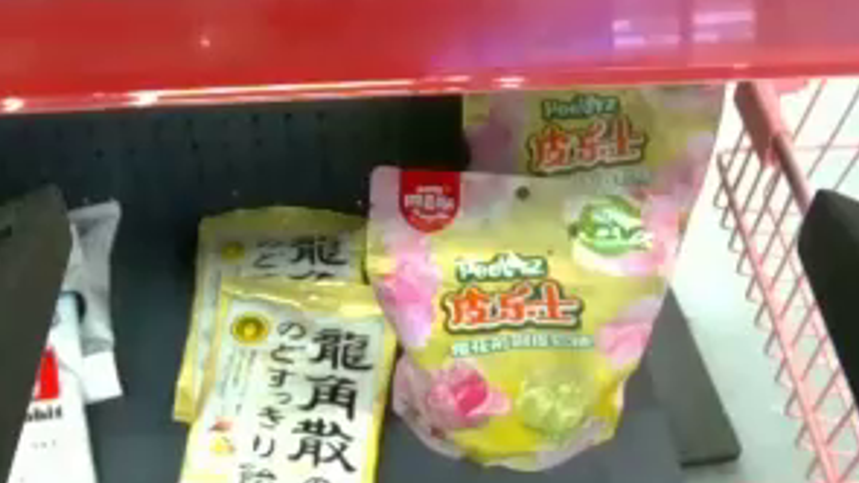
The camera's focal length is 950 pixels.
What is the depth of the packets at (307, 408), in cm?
64.0
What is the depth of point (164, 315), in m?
0.718
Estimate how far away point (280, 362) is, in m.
0.659
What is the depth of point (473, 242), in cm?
53.6
